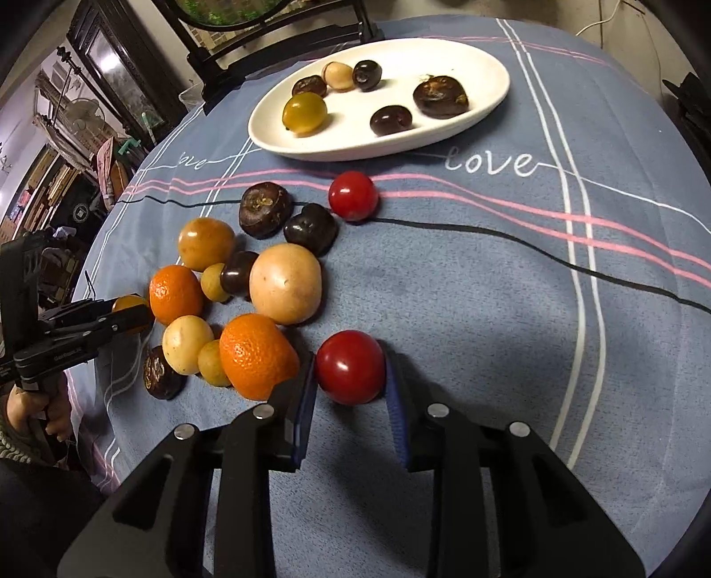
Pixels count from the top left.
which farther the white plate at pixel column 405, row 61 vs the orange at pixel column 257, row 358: the white plate
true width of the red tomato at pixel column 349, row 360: 0.029 m
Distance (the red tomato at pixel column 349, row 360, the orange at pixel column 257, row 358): 0.042 m
